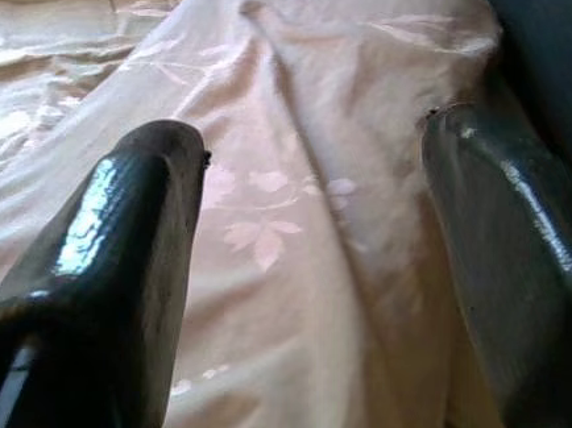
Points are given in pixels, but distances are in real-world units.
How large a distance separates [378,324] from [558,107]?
33.2cm

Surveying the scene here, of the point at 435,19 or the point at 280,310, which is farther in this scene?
the point at 435,19

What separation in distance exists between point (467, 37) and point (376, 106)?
0.151 meters

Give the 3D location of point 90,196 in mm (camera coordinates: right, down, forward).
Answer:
(-24, -2, 67)

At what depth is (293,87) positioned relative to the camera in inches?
17.32

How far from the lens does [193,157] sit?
0.088m

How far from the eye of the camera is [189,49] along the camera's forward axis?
0.524 meters

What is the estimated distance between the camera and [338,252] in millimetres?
305

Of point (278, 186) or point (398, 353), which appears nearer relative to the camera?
point (398, 353)

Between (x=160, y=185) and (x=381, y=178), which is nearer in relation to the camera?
(x=160, y=185)

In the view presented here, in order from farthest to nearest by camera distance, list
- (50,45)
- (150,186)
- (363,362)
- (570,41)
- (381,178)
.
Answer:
(50,45) → (570,41) → (381,178) → (363,362) → (150,186)

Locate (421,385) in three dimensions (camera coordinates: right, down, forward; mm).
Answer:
(70, 89, 275)

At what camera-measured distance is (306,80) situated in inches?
17.43

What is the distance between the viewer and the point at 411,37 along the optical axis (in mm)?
474

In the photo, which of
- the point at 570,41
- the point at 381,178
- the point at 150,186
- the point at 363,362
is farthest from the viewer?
the point at 570,41

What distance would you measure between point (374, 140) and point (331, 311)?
0.486 feet

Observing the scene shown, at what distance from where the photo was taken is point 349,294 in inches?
11.22

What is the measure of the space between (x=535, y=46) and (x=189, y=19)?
1.184 feet

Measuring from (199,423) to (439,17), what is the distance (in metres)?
0.423

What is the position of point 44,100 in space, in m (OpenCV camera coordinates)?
(-0.298, -0.140, 0.663)

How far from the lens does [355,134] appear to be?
38.8cm

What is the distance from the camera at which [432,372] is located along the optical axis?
287 mm

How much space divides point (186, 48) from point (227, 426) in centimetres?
38.7
